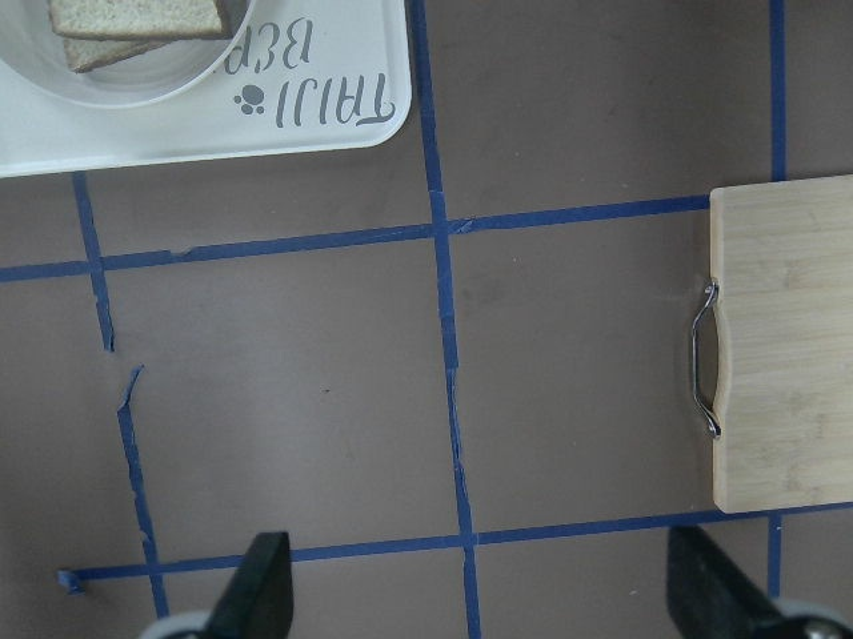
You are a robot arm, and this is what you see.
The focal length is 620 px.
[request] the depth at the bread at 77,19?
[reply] Maybe 375mm.
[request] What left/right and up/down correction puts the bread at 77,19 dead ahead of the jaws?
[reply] 227mm left and 216mm up should do it.
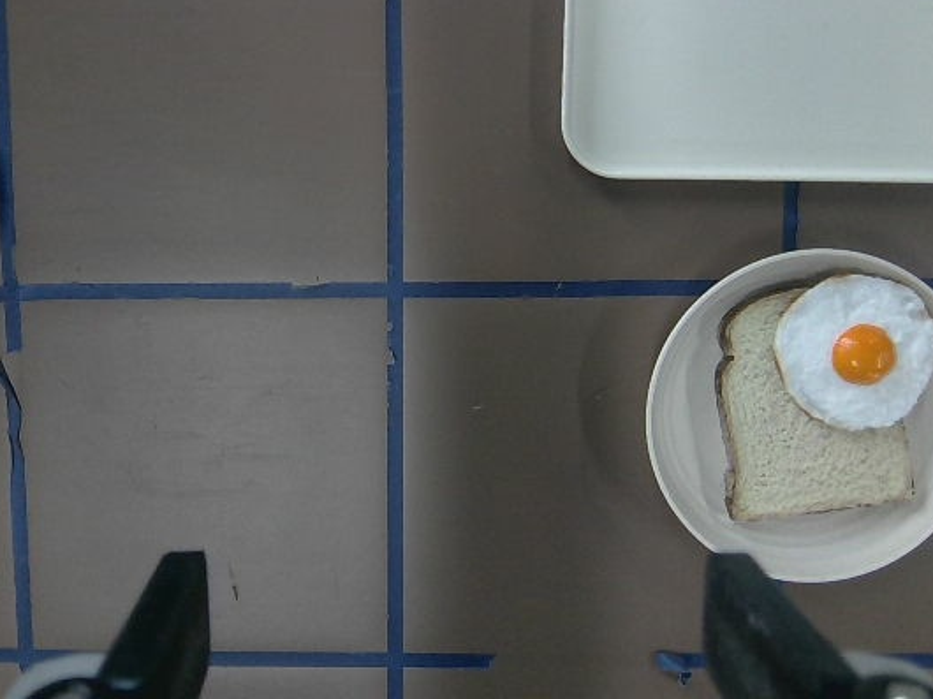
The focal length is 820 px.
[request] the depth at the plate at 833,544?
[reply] Maybe 492mm.
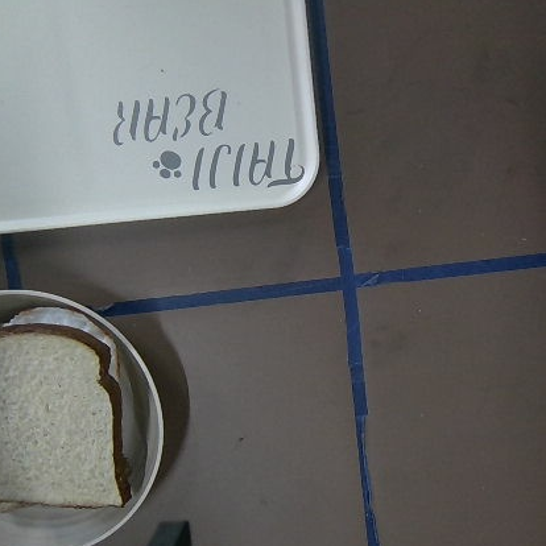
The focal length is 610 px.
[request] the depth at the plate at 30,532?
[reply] Maybe 463mm.
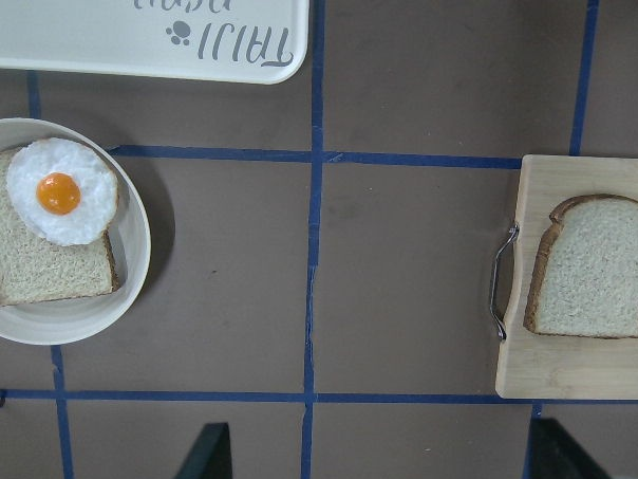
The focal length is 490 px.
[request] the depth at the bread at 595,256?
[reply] Maybe 446mm.
